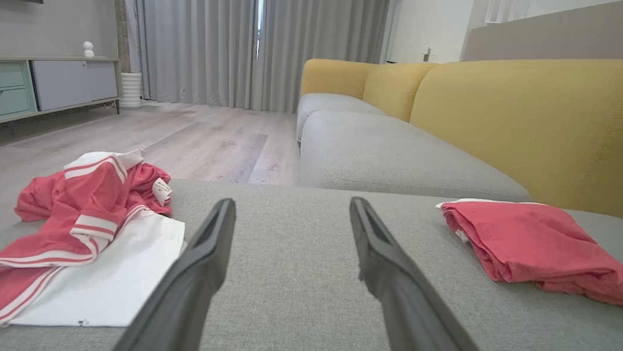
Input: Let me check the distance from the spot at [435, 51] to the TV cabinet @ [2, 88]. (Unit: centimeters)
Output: It's about 277.7 centimeters.
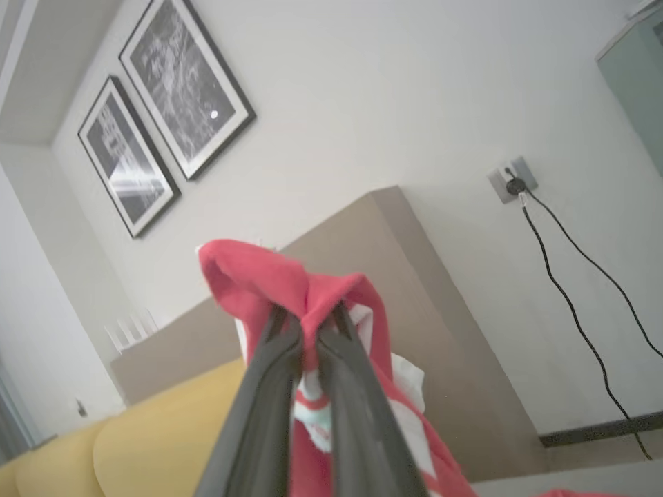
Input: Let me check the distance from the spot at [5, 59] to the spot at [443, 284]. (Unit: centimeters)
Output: It's about 192.9 centimeters.
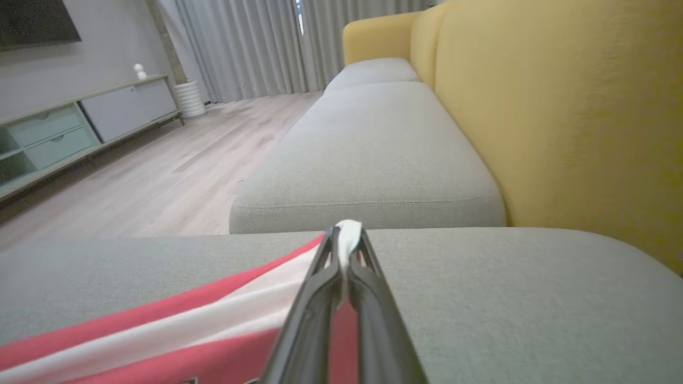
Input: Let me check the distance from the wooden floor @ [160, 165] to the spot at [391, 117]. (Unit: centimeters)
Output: It's about 175.8 centimeters.
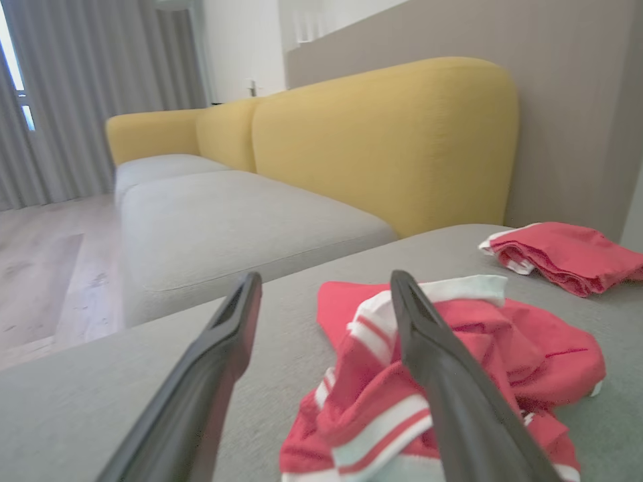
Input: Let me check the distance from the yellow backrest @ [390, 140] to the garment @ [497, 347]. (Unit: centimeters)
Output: It's about 66.3 centimeters.
